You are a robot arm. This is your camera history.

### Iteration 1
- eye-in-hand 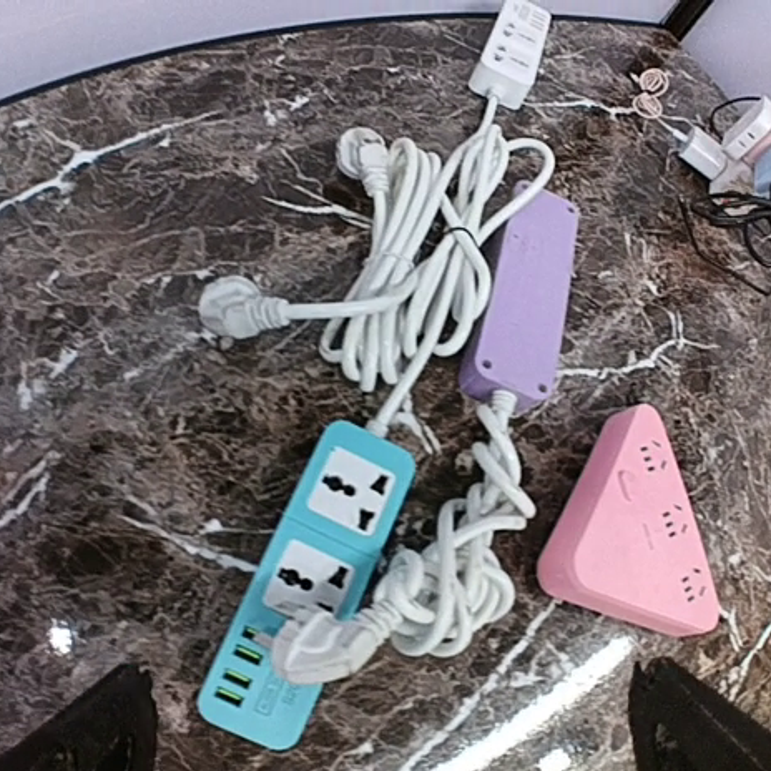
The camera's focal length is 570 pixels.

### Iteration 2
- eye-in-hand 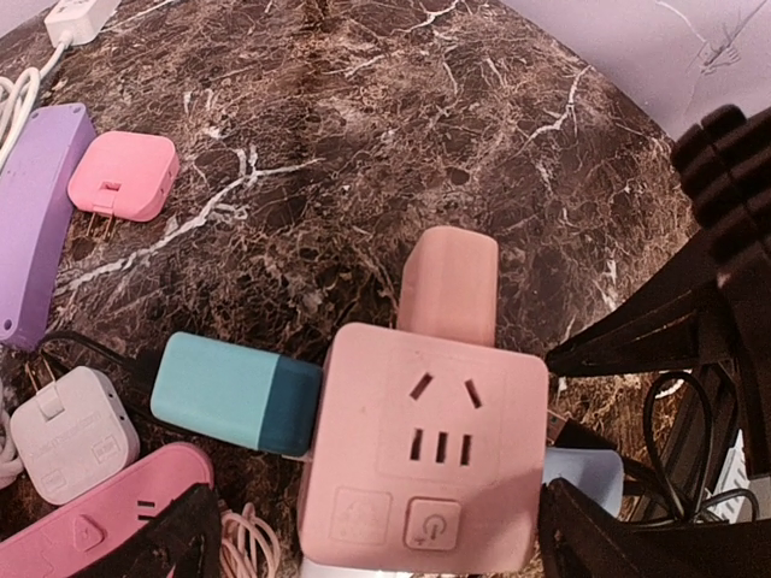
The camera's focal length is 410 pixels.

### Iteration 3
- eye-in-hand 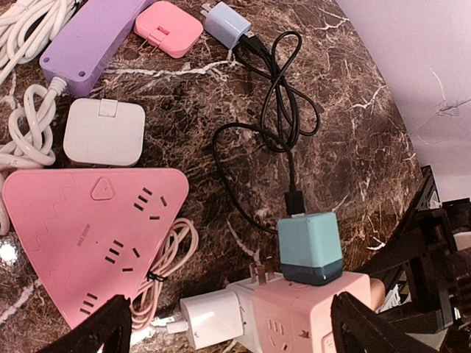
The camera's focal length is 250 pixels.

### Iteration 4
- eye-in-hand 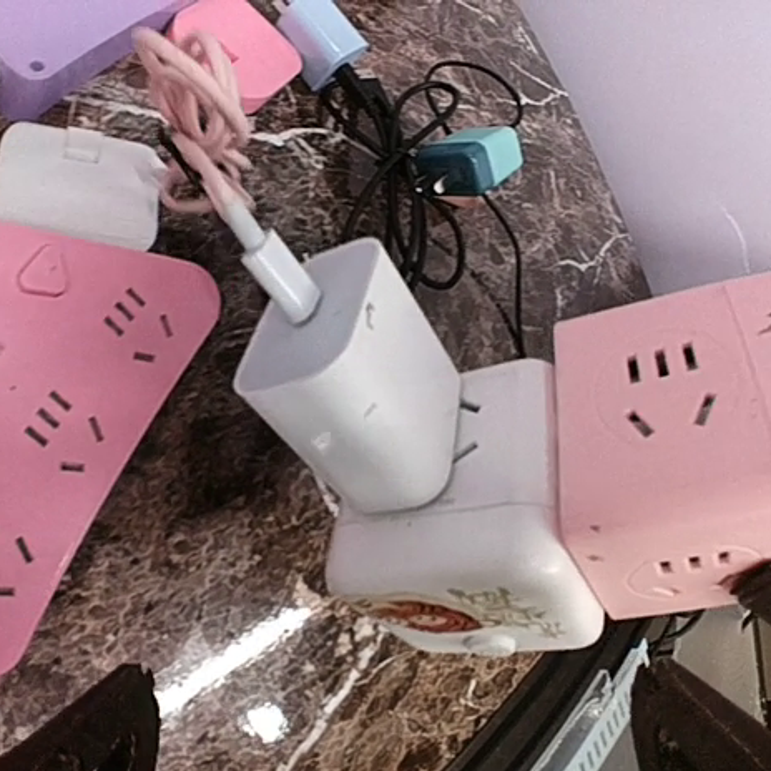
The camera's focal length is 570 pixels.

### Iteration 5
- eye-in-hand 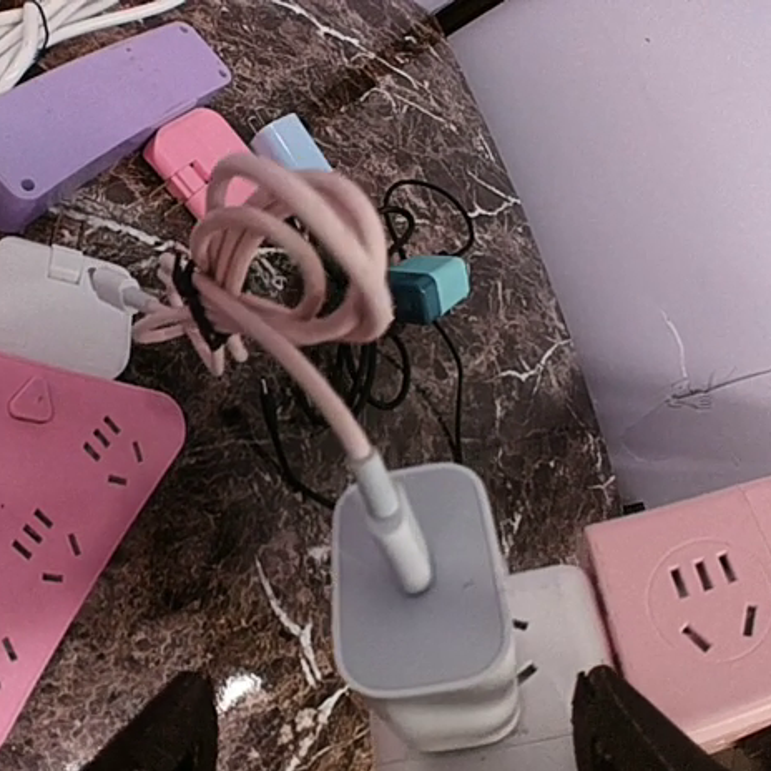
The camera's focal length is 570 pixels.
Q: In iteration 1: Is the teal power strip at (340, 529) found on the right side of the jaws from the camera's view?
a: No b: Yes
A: a
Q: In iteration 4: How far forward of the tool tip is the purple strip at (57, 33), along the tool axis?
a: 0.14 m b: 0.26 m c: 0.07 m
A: a
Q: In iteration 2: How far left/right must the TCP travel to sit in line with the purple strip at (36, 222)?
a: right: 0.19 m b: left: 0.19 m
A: b
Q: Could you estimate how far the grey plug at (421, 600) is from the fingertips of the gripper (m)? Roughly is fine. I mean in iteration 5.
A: 0.03 m
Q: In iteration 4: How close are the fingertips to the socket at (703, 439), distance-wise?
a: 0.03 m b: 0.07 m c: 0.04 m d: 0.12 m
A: b
